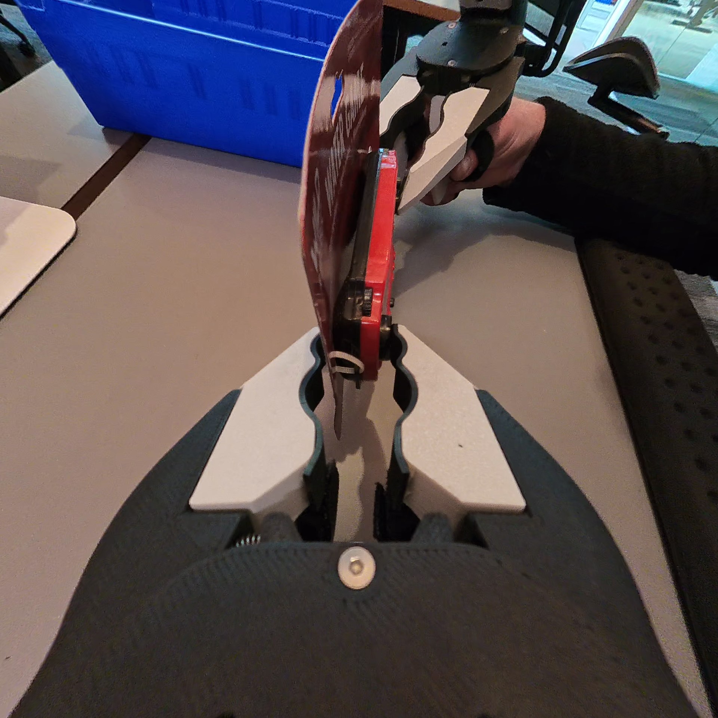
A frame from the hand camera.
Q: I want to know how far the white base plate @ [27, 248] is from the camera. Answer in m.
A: 0.247 meters
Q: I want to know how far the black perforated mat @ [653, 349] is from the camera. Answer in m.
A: 0.263 meters
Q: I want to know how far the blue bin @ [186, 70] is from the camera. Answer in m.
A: 0.277 meters
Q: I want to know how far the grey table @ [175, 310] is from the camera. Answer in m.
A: 0.243 meters
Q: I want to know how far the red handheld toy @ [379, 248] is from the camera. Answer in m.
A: 0.133 meters
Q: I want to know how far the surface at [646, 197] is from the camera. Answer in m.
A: 0.291 meters
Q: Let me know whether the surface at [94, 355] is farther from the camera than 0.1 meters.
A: yep
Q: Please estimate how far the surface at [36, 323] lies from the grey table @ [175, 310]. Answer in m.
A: 0.094 meters
